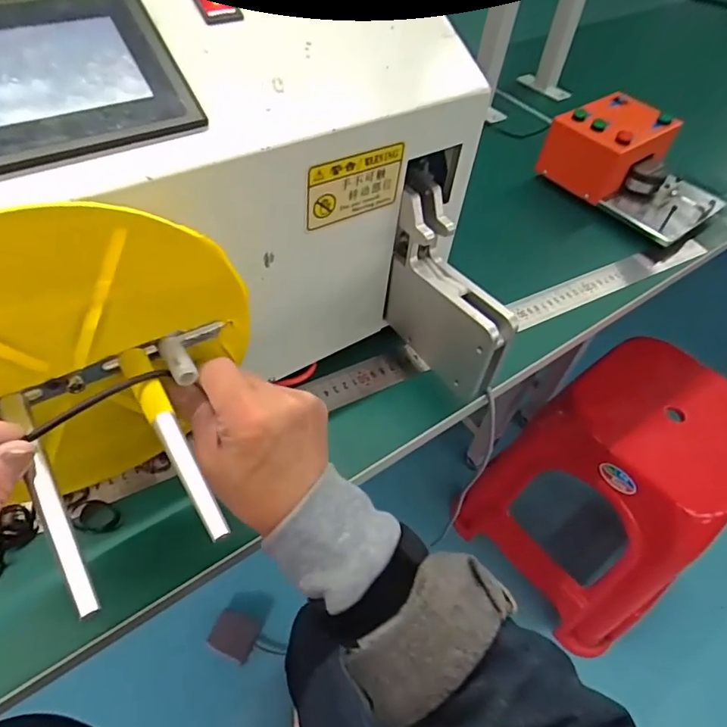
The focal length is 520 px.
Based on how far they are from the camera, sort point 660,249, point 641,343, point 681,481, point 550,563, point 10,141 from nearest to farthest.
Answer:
point 10,141
point 660,249
point 681,481
point 641,343
point 550,563

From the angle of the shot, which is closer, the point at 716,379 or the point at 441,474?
the point at 716,379

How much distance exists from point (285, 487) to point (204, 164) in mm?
180

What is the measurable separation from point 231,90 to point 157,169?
73 millimetres

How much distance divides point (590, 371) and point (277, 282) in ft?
2.386

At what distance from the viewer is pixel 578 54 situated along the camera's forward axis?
1421mm

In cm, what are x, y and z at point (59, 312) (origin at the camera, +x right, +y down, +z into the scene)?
(-14.0, -2.4, 24.0)

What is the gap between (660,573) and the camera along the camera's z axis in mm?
833

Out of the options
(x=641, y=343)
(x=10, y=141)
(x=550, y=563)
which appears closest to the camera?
(x=10, y=141)

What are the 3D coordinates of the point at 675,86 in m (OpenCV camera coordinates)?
(0.732, -0.650, 1.224)

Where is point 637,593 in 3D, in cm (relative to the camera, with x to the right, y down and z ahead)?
(47.0, 39.5, 89.5)

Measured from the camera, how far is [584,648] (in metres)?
1.042

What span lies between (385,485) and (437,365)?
97.2 cm

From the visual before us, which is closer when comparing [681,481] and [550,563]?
[681,481]

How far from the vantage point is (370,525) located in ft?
0.978

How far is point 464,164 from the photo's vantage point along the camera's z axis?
0.420 m

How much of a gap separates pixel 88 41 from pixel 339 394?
1.024 feet

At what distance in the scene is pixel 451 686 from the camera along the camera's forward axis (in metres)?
0.260

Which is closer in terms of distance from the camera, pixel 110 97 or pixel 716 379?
pixel 110 97

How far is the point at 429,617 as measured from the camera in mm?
266

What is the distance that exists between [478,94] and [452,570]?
0.322 m

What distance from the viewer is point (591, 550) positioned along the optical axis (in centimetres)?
107.7

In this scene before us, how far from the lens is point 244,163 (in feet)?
0.984
